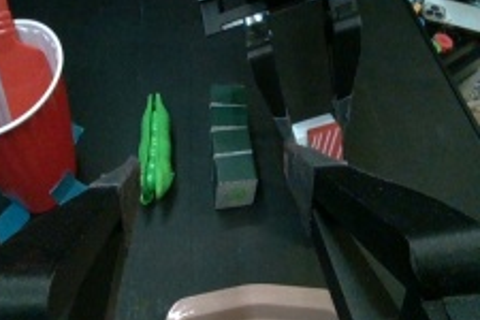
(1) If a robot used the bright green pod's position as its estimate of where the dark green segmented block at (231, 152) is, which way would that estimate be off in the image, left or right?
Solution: Left.
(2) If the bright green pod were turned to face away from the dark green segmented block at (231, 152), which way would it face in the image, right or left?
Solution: Left.
